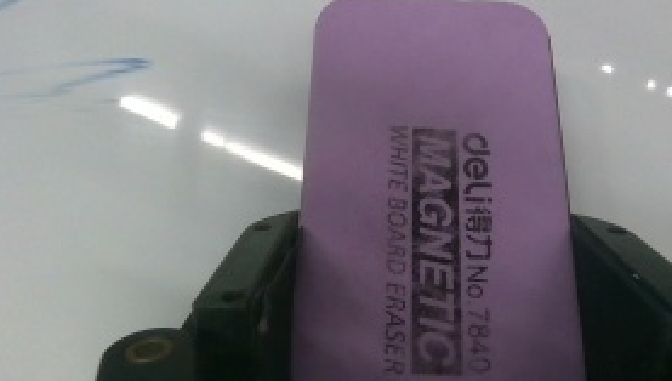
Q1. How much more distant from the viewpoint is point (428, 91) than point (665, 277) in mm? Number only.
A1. 26

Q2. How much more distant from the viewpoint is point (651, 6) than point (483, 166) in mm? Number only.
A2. 64

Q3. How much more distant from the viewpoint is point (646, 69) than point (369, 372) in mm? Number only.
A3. 65

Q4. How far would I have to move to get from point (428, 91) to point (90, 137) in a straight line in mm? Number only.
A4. 91

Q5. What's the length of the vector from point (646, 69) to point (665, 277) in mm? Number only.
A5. 97

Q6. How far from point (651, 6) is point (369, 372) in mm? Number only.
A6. 140

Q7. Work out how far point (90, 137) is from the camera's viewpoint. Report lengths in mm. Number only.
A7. 139

